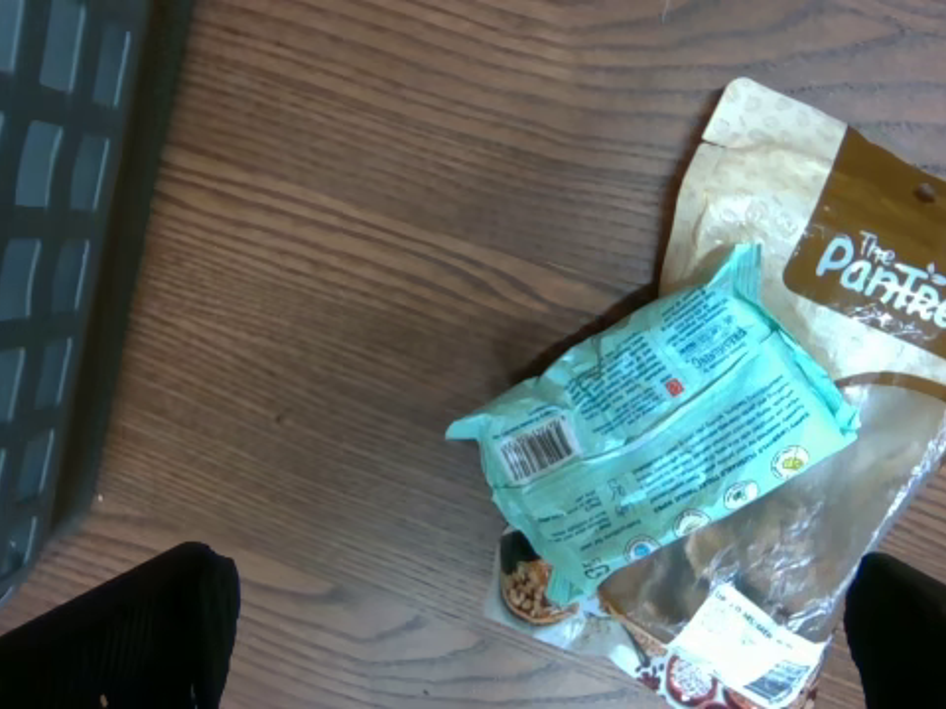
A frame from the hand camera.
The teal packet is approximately 7.3 cm in width.
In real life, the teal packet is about 11.3 cm long.
